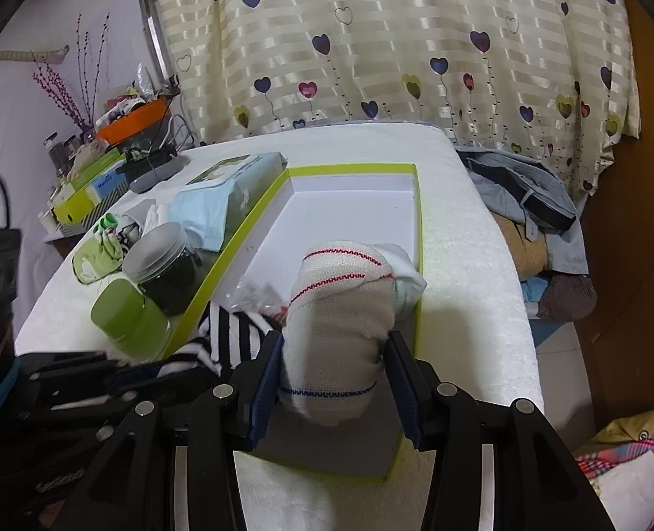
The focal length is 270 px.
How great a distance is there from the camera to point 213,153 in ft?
1.823

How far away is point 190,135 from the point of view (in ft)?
2.635

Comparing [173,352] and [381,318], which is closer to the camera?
[381,318]

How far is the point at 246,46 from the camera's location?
523 millimetres

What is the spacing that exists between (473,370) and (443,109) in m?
0.687

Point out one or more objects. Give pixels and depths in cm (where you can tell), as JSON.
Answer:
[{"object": "white-covered desk", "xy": [465, 248], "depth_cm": 21.5}, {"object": "white sock roll", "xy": [339, 323], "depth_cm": 10.3}, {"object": "clear plastic bag", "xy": [255, 294]}]

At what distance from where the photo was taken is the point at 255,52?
53.9 centimetres

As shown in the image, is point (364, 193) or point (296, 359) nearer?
point (296, 359)

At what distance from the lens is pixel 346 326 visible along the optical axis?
0.102 meters

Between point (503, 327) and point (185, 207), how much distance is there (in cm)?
29.5

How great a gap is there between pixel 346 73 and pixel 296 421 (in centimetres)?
72.4

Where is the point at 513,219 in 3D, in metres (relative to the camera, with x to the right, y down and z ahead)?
(0.393, -0.098, 0.472)

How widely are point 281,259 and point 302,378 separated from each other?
159 millimetres

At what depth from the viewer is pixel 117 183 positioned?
0.570m

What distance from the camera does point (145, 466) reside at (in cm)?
4.1

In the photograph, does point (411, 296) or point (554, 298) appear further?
point (554, 298)

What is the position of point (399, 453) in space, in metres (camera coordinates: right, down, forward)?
(0.039, 0.100, 0.116)

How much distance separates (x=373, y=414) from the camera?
136 millimetres
